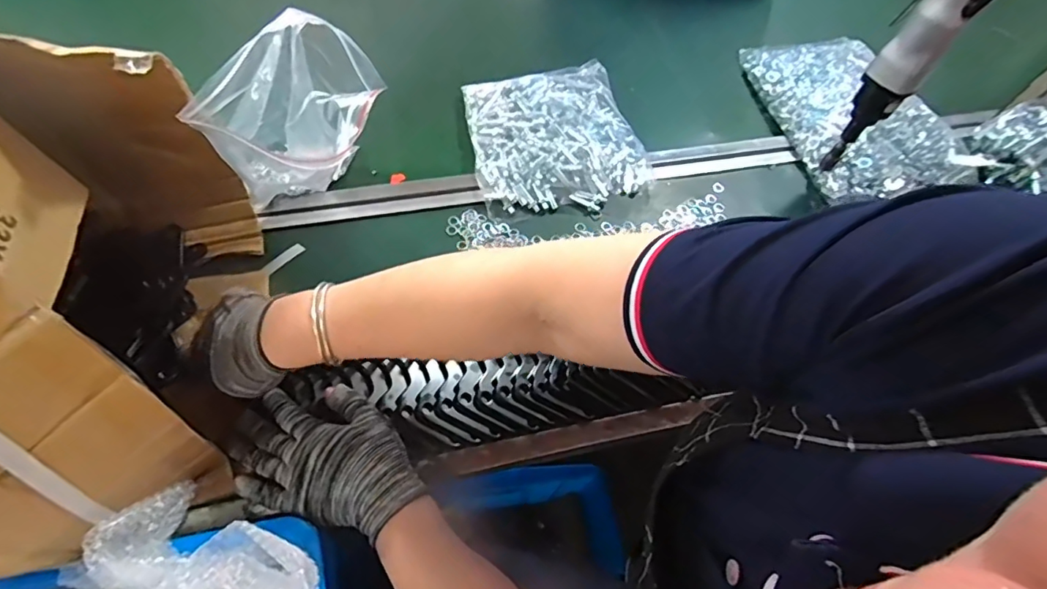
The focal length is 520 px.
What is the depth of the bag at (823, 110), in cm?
67.6
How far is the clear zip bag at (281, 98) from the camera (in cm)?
42.9
